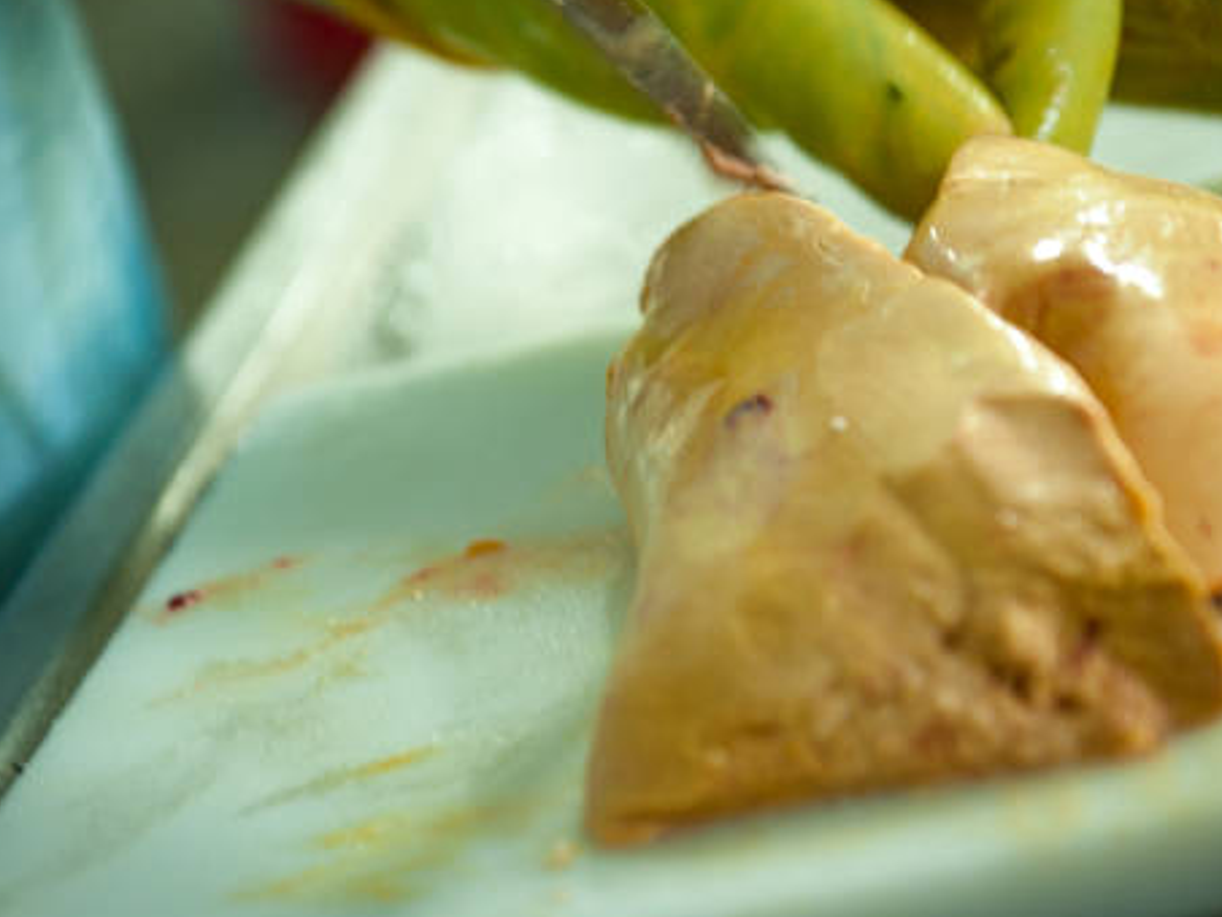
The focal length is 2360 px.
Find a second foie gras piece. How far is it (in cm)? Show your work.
Position in the image: (869, 542)
Endpoints: (636, 336), (1134, 753)
Size in the image = √((1134 - 636)² + (753 - 336)²) = 650 px
Real size ≈ 9.5 cm
Depth = focal length × real size / size in the image = 2360 × 9.5 / 650 = 34.5 cm
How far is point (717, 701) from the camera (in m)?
0.341
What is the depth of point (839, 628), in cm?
34.2
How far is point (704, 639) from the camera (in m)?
0.346
